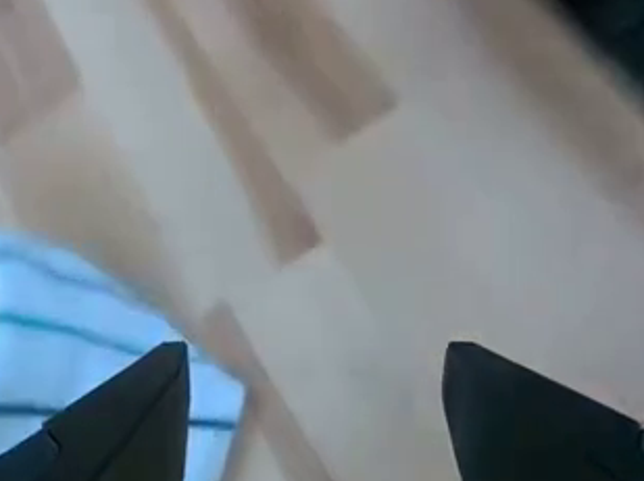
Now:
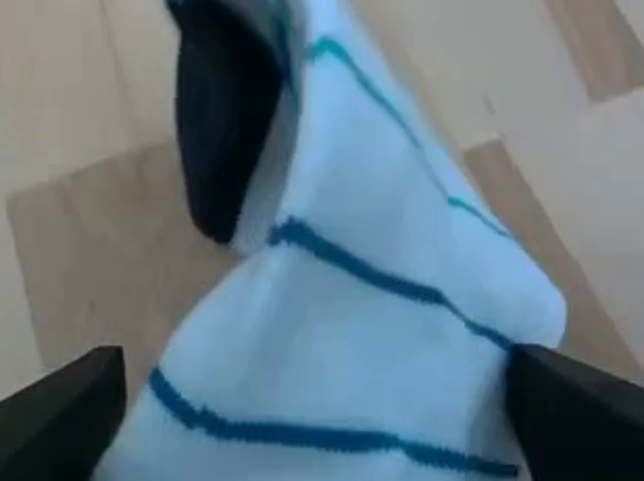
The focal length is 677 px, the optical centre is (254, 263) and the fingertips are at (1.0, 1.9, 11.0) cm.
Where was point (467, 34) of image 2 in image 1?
[203, 228]
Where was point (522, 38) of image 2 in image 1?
[236, 225]
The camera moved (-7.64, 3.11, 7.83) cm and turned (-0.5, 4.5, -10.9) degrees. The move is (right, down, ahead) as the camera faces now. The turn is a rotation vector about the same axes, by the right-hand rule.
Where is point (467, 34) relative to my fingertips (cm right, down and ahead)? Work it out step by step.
Same point in image 1: (203, 228)
Lens distortion: small
Without the rotation = (203, 228) rotated by (0.5, -4.5, 10.9) degrees = (158, 208)
Disparity in x = 158 − 467 = -309 px
Pixels from centre = 158 − 254 = -96 px
Depth = (focal length × move right − pixels from centre × move ahead) ÷ disparity = (677 × (-7.64) − (-96) × 7.83) ÷ (-309) = (-5172.28 − (-751.68)) ÷ (-309) = -4420.6 ÷ (-309) = 14.3 cm
Right of the camera = (x − centre x) × depth ÷ focal length = (467 − 254) × 14.3 ÷ 677 = 4.5 cm
Down from the camera = (y − centre y) × depth ÷ focal length = (34 − 263) × 14.3 ÷ 677 = -4.8 cm
Offset = (right, down, depth) − fingertips = (4.5, -4.8, 14.3) − (1.0, 1.9, 11.0) = (3.5, -6.7, 3.3) cm
Would the fingertips close on that exact spot? no
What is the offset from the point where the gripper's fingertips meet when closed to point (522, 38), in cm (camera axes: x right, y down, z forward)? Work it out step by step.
Same point in image 1: (236, 225)
Lens distortion: small
Without the rotation = (236, 225) rotated by (0.5, -4.5, 10.9) degrees = (191, 211)
Disparity in x = 191 − 522 = -331 px
Pixels from centre = 191 − 254 = -63 px
Depth = (focal length × move right − pixels from centre × move ahead) ÷ disparity = (677 × (-7.64) − (-63) × 7.83) ÷ (-331) = (-5172.28 − (-493.29)) ÷ (-331) = -4678.99 ÷ (-331) = 14.1 cm
Right of the camera = (x − centre x) × depth ÷ focal length = (522 − 254) × 14.1 ÷ 677 = 5.6 cm
Down from the camera = (y − centre y) × depth ÷ focal length = (38 − 263) × 14.1 ÷ 677 = -4.7 cm
Offset = (right, down, depth) − fingertips = (5.6, -4.7, 14.1) − (1.0, 1.9, 11.0) = (4.6, -6.6, 3.1) cm
Would the fingertips close on that exact spot? no
